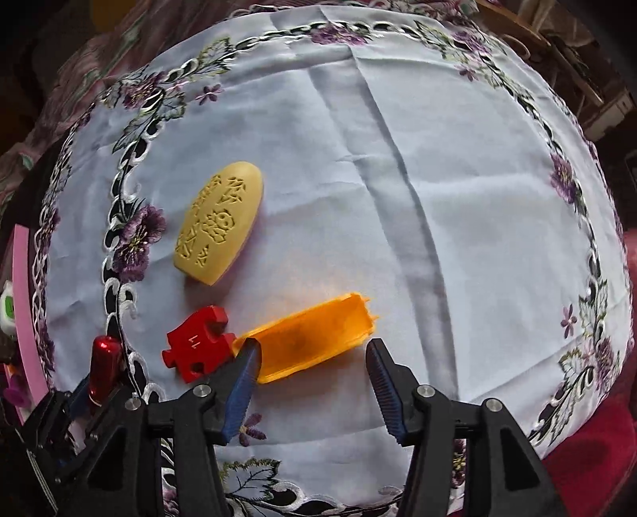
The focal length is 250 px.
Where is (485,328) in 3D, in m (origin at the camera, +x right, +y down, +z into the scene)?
(0.108, 0.032, 0.123)

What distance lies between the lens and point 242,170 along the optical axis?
0.124 m

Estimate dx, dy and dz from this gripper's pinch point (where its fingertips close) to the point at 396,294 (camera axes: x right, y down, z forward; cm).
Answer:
(4.5, -2.7, 0.1)

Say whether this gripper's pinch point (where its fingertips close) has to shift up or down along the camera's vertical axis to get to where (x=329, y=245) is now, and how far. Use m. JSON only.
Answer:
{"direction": "up", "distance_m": 0.055}

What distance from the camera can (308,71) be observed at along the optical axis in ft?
0.514

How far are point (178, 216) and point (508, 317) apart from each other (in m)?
0.233

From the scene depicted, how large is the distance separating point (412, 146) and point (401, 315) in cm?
11.5

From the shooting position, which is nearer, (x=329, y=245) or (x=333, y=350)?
(x=333, y=350)

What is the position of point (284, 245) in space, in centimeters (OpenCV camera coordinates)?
(-1.7, -1.9, 13.9)

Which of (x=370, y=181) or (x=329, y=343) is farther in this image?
(x=370, y=181)

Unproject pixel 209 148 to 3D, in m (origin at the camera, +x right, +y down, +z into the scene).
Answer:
(-0.078, -0.097, 0.152)

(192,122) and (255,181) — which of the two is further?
(192,122)

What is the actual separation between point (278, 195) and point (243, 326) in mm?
82

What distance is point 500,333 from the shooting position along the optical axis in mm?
121

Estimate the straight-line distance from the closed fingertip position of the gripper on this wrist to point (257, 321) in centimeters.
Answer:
3.5

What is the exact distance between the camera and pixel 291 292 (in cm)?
13.5

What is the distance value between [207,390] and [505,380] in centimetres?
17.4

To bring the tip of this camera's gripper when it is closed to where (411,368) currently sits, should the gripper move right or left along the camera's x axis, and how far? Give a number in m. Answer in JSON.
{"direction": "right", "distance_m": 0.055}

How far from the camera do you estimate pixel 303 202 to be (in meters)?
0.142

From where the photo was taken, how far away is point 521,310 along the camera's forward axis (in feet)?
0.401

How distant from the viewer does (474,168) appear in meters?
0.138

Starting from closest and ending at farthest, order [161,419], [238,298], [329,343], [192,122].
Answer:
[161,419], [329,343], [238,298], [192,122]

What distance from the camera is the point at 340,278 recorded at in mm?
134

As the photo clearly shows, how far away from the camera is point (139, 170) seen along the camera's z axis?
155 mm

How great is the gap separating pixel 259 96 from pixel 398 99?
112mm

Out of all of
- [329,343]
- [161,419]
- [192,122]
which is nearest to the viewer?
[161,419]

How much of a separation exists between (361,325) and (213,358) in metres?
0.079
